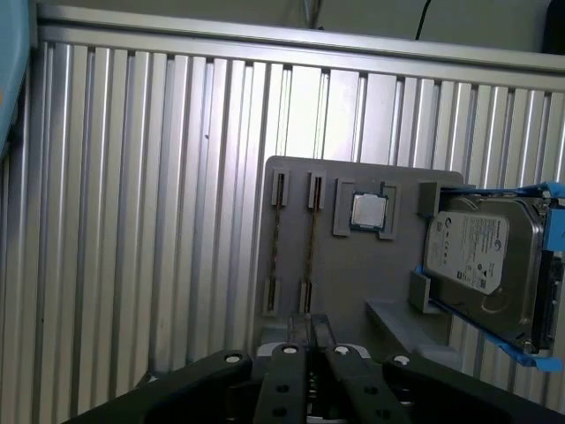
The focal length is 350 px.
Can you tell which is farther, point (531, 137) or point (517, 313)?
point (531, 137)

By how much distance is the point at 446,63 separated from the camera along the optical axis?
359mm

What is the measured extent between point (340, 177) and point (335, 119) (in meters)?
0.06

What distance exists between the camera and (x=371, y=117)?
360 millimetres

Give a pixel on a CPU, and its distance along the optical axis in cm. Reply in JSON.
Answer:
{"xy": [368, 213], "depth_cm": 34.8}

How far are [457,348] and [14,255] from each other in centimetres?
48.3

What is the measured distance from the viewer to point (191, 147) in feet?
1.18

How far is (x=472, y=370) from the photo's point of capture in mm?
382

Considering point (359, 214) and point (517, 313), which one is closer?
point (517, 313)

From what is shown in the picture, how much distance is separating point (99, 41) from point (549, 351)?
45.7 centimetres

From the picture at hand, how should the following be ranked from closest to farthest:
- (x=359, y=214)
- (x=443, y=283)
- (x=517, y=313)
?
(x=517, y=313) < (x=443, y=283) < (x=359, y=214)

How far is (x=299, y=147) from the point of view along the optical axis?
360mm

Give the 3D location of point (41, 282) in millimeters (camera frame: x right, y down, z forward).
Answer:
(-255, 70, 364)

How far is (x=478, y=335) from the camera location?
1.245 feet

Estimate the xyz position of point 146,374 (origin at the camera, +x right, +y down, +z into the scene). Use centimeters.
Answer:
(-14.5, 16.8, 36.7)

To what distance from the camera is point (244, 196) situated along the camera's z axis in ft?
1.19

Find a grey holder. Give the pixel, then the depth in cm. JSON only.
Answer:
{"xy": [352, 283], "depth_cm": 36.3}

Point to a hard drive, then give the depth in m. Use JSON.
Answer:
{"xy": [481, 256], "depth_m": 0.267}

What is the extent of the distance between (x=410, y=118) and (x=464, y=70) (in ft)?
0.25

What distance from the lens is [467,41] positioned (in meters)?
0.39
